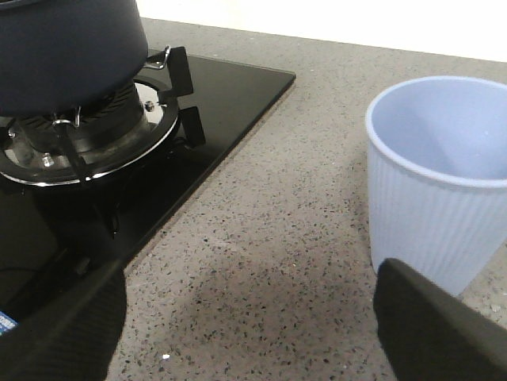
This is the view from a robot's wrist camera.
the light blue ribbed cup horizontal side vs hand = Right.
gripper advance to level with the light blue ribbed cup = 4.2 inches.
Vertical direction from the gripper's centerline to the light blue ribbed cup in wrist view = Up.
